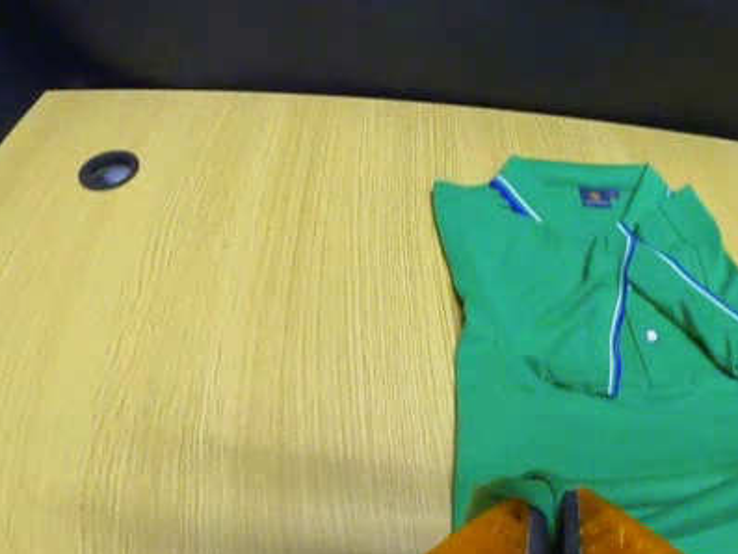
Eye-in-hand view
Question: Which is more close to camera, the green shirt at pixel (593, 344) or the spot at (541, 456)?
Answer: the spot at (541, 456)

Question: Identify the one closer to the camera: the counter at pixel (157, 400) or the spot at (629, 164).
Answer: the counter at pixel (157, 400)

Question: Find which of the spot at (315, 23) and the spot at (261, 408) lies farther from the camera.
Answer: the spot at (315, 23)

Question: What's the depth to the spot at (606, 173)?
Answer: 48.3 centimetres

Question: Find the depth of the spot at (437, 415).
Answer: 31.6 centimetres

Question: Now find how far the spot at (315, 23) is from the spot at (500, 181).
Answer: 25.0 centimetres

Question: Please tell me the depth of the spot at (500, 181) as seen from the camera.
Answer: 46.5 centimetres

